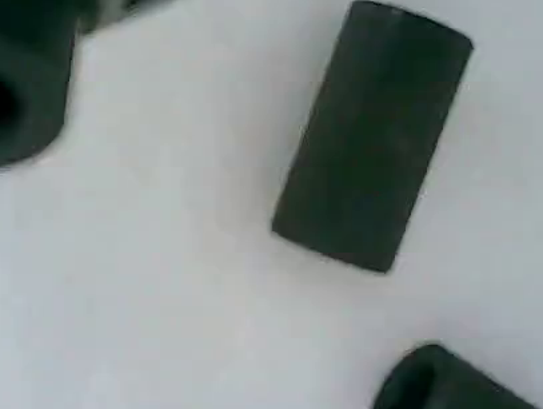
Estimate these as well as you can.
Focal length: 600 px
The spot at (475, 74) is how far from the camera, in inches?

8.2 inches

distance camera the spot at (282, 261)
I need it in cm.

20.1 centimeters

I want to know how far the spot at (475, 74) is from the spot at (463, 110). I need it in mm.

13 millimeters

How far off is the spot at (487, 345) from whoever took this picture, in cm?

19.3 centimeters

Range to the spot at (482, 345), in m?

0.193 meters

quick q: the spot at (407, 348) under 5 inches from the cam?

No

